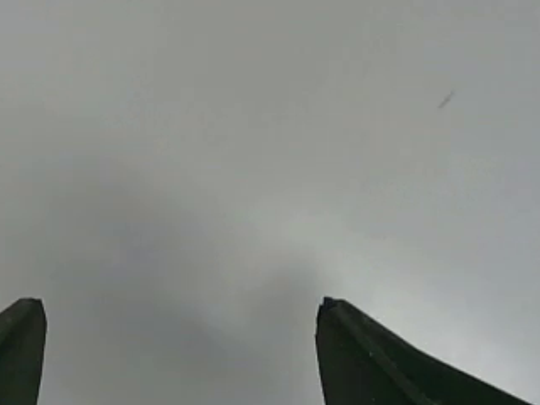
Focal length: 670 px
Q: If you measured from the camera, would the spot at pixel (372, 350) or the spot at pixel (507, 85) be closer?
A: The spot at pixel (372, 350).
Q: If you measured from the camera, would the spot at pixel (247, 100) or the spot at pixel (343, 395) be closer?
A: The spot at pixel (343, 395).
Q: What's the range from the camera to the spot at pixel (466, 19) in inches?
A: About 14.8 inches.
Q: is the spot at pixel (193, 157) further away than 20 inches from cam
Return a boolean.
A: False
Q: The spot at pixel (483, 81) is how far from the camera in inches?
A: About 14.6 inches.
Q: The spot at pixel (193, 157) and the spot at pixel (343, 395): distance in inches?
A: About 10.0 inches.
